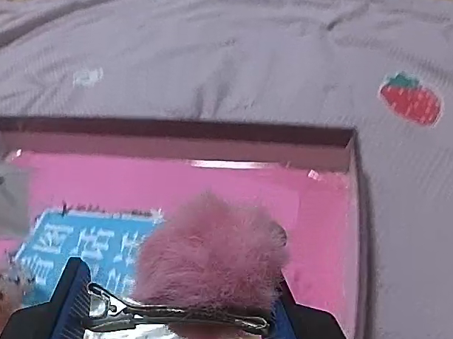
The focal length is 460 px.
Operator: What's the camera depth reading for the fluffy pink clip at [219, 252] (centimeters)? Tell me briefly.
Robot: 10.2 centimeters, roughly.
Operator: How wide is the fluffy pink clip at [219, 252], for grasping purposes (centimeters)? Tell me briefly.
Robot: My estimate is 3.6 centimeters.
